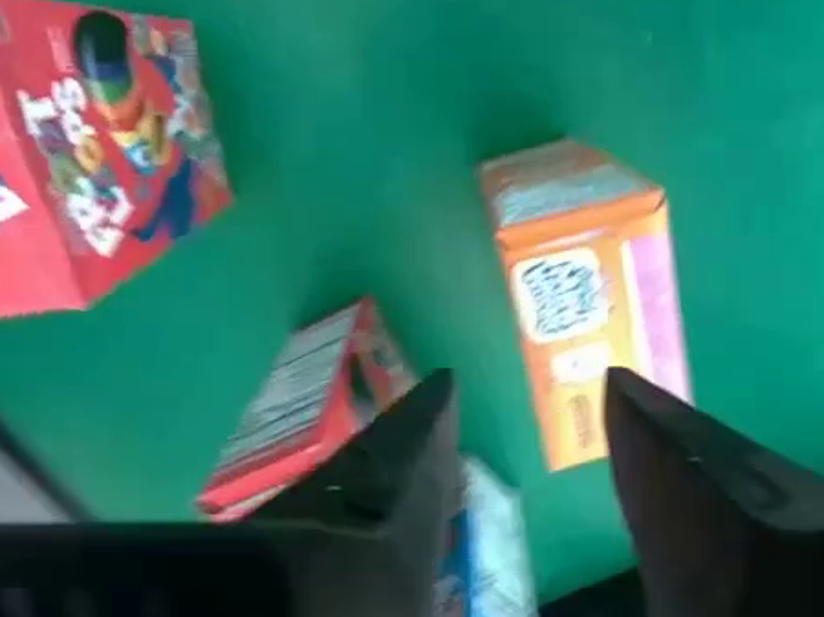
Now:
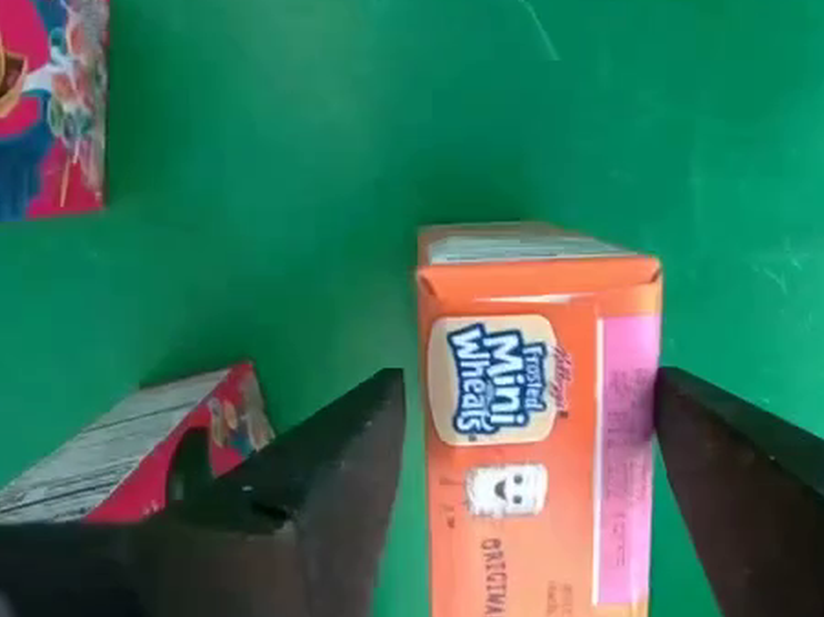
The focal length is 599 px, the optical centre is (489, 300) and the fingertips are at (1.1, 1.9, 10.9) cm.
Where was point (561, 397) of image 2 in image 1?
[608, 298]
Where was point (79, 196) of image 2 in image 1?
[220, 197]
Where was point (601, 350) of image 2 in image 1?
[630, 262]
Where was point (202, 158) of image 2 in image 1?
[295, 141]
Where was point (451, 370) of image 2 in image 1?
[529, 296]
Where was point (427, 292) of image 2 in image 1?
[503, 247]
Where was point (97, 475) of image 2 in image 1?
[306, 396]
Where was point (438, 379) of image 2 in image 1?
[521, 304]
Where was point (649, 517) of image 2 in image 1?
[681, 363]
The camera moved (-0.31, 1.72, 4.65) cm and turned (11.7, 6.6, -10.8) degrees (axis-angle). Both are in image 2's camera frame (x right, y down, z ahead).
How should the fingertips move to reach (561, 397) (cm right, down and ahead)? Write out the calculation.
In image 1: (608, 298)
Lens distortion: small
Corrected for the turn = (608, 298) rotated by (-11.7, -6.6, 10.8) degrees = (526, 437)
Shift in y = 437 - 397 = 40 px
Pixels from centre = 437 - 300 = 137 px
Depth = (focal length * move down - pixels from centre * move ahead) / shift = (599 * 1.72 - 137 * 4.65) / 40 = (1030.28 - 637.05) / 40 = 393.23 / 40 = 9.8 cm
Right of the camera = (x - centre x) * depth / focal length = (561 - 489) * 9.8 / 599 = 1.2 cm
Down from the camera = (y - centre y) * depth / focal length = (397 - 300) * 9.8 / 599 = 1.6 cm
Offset = (right, down, depth) - fingertips = (1.2, 1.6, 9.8) - (1.1, 1.9, 10.9) = (0.1, -0.3, -1.1) cm
Between the fingers? yes
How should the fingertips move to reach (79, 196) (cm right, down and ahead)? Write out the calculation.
In image 1: (220, 197)
Lens distortion: small
Corrected for the turn = (220, 197) rotated by (-11.7, -6.6, 10.8) degrees = (154, 261)
Shift in x = 154 - 79 = 75 px
Pixels from centre = 154 - 489 = -335 px
Depth = (focal length * move right - pixels from centre * move ahead) / shift = (599 * (-0.31) - (-335) * 4.65) / 75 = (-185.69 - (-1557.75)) / 75 = 1372.06 / 75 = 18.3 cm
Right of the camera ~ -12.7 cm
Down from the camera ~ -3.2 cm
Offset = (right, down, depth) - fingertips = (-12.7, -3.2, 18.3) - (1.1, 1.9, 10.9) = (-13.8, -5.1, 7.4) cm
Between the fingers? no
